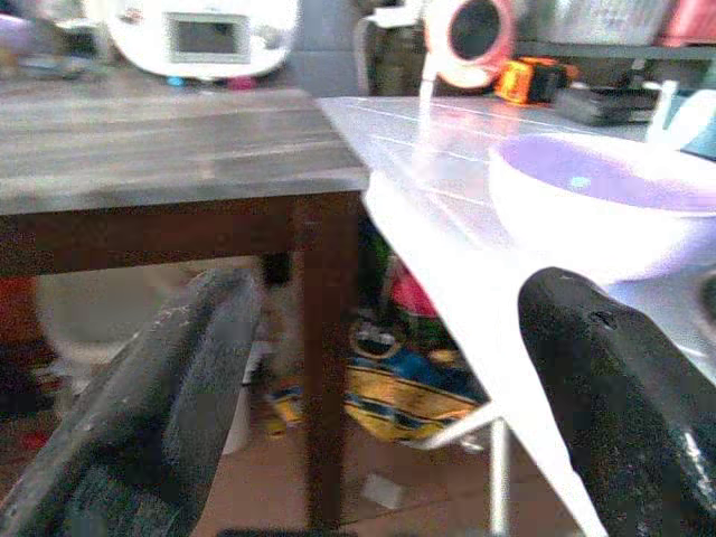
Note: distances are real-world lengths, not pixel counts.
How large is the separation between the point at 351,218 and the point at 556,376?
1.256 feet

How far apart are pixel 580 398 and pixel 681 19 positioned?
998 mm

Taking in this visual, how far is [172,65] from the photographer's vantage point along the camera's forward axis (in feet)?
2.171

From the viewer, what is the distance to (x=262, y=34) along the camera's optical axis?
0.691 meters

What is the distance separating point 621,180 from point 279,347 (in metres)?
0.695

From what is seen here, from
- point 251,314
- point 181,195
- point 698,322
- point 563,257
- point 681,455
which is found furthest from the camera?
point 181,195

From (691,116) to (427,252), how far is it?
0.654ft

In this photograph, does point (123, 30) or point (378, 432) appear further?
point (378, 432)

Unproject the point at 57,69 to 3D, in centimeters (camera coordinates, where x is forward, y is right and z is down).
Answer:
(69.1, -46.0, -30.0)

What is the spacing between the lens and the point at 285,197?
0.432m

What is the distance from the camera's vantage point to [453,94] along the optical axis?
750mm

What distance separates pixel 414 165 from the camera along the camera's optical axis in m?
0.446

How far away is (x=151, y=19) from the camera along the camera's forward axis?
66.0 centimetres

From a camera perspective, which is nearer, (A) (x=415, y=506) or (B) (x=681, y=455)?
(B) (x=681, y=455)

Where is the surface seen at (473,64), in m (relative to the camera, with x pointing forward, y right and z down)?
(0.702, 0.174, -0.313)

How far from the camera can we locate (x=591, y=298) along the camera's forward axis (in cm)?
8.1

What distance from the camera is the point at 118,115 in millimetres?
534

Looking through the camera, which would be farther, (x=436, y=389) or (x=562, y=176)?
(x=436, y=389)

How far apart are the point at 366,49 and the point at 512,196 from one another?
722 millimetres

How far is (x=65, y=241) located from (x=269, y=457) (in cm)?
66.3

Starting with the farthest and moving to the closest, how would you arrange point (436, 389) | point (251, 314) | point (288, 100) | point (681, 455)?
1. point (436, 389)
2. point (288, 100)
3. point (251, 314)
4. point (681, 455)

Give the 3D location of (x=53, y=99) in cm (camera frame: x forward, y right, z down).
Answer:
(58.3, -39.4, -21.6)

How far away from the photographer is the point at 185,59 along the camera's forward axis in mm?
666
